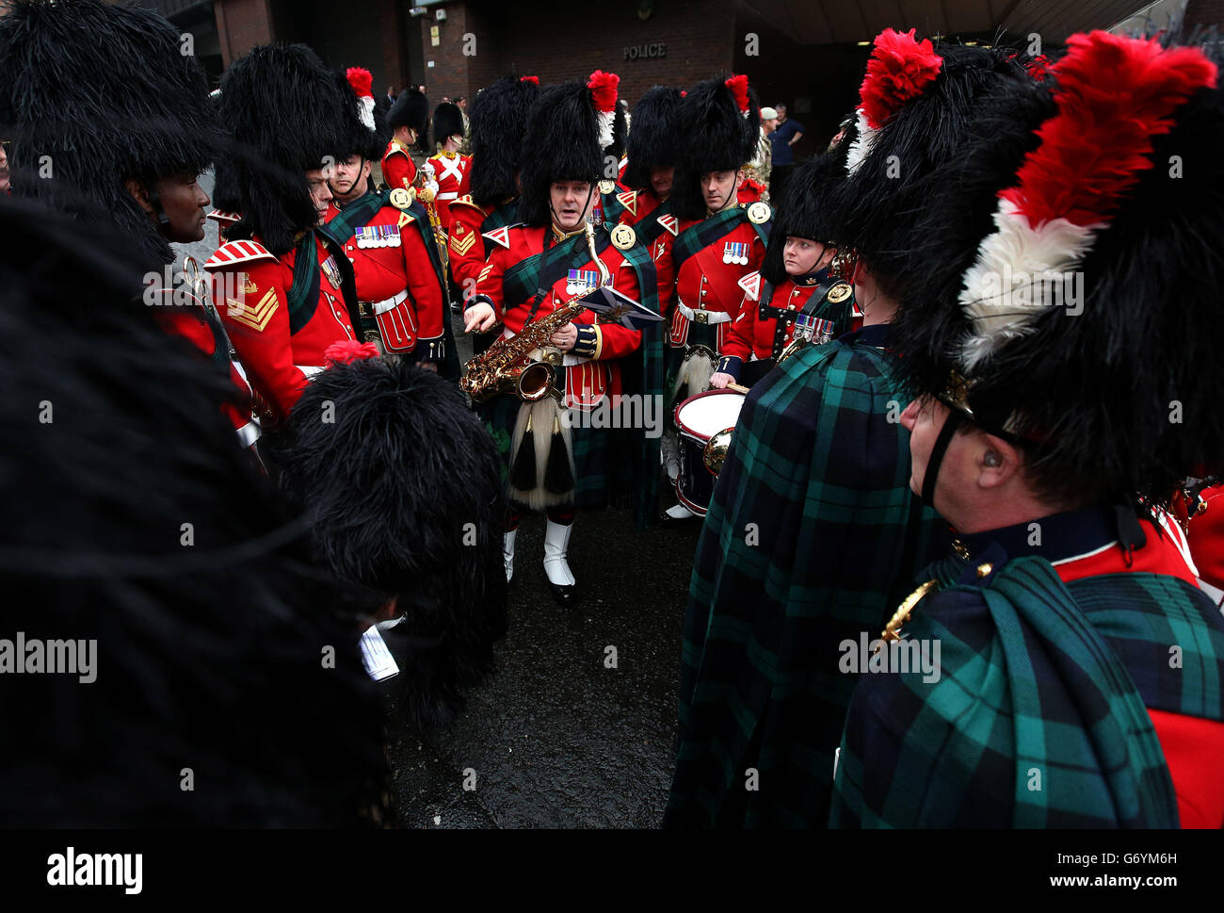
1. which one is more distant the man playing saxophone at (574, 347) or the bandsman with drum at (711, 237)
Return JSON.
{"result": "bandsman with drum"}
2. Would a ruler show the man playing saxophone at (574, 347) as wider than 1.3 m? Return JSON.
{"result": false}
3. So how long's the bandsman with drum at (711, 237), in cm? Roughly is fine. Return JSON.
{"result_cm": 192}
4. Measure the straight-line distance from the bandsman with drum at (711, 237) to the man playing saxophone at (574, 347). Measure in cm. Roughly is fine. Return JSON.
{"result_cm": 103}
